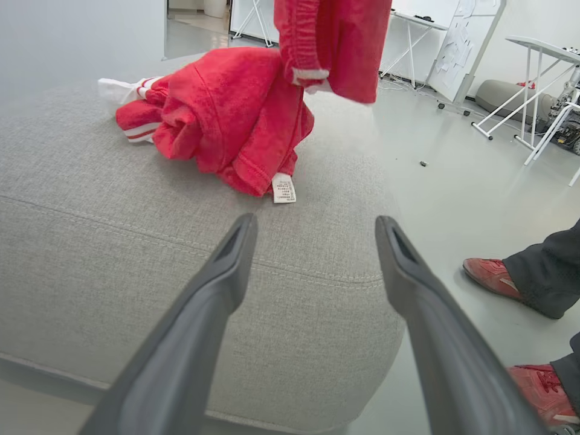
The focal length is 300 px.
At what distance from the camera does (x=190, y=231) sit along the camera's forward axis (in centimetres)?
25.5

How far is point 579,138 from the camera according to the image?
2280 millimetres

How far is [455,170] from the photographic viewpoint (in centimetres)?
145.6

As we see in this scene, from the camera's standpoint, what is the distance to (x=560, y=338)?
674 millimetres

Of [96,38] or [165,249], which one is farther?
[96,38]

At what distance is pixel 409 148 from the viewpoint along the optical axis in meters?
1.59

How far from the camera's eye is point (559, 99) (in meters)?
2.25

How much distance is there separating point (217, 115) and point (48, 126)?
0.21 m

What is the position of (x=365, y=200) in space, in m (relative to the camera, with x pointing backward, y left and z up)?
(-0.318, -0.083, 0.019)

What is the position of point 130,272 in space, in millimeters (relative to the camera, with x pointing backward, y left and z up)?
(-245, 128, -44)

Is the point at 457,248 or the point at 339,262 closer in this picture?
the point at 339,262

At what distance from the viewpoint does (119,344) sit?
26.9 centimetres

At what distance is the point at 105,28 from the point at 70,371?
33.97 inches

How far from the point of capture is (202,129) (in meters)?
0.23

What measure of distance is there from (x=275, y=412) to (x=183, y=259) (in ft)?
0.60

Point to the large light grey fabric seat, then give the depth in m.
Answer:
(70,199), 0.255 m

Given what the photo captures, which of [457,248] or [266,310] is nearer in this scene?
[266,310]

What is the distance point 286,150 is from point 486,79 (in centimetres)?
336.5
